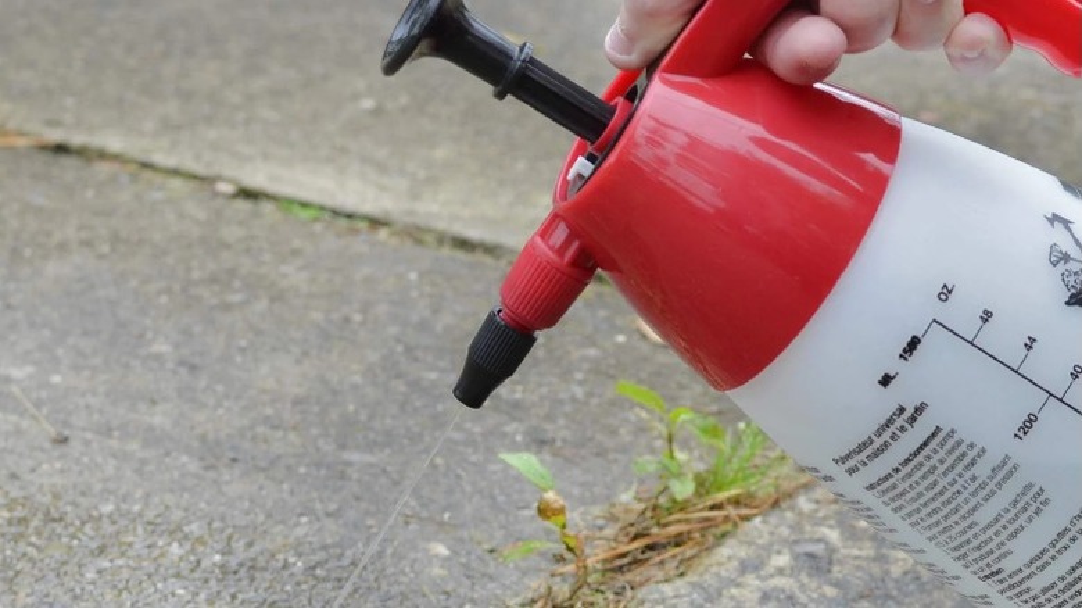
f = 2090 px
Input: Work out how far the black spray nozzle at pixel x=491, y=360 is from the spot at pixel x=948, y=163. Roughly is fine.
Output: 7 inches
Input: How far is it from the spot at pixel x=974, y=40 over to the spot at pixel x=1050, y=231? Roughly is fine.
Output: 3 inches
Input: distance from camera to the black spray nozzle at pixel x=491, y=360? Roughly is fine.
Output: 28 inches
